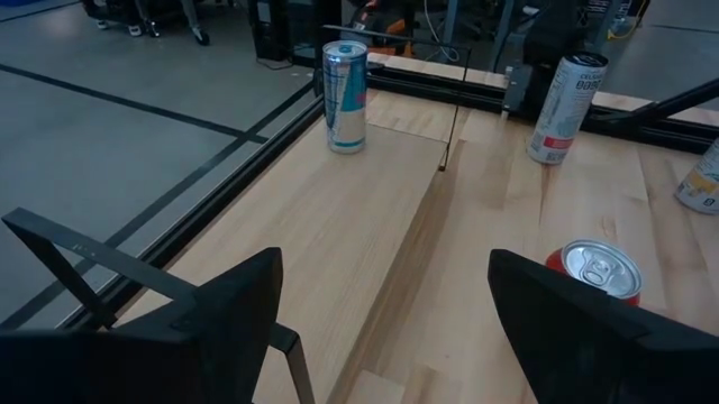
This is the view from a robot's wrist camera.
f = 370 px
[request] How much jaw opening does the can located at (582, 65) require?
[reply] Around 5.7 centimeters
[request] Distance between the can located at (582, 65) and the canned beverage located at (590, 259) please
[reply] Around 31.4 centimeters
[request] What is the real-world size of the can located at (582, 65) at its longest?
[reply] Around 16.0 centimeters
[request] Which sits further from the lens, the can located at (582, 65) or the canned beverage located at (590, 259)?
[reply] The can
